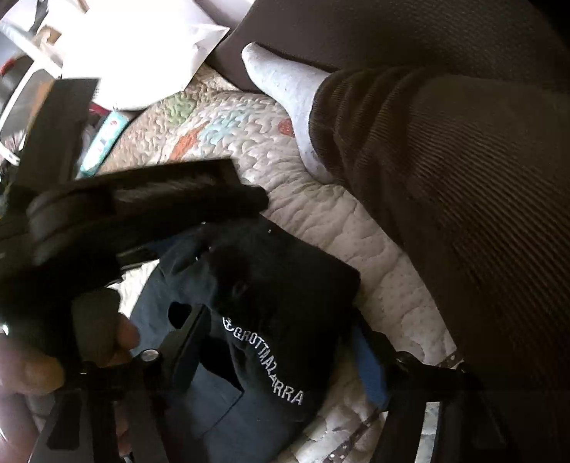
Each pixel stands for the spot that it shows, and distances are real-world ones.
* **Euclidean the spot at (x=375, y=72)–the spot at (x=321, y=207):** 99 mm
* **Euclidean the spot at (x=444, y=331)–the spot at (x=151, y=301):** 200 mm
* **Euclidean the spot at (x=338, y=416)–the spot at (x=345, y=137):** 143 mm
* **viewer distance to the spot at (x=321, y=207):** 167 mm
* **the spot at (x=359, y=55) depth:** 139 mm
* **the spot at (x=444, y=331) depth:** 85 mm
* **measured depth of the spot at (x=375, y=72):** 105 mm
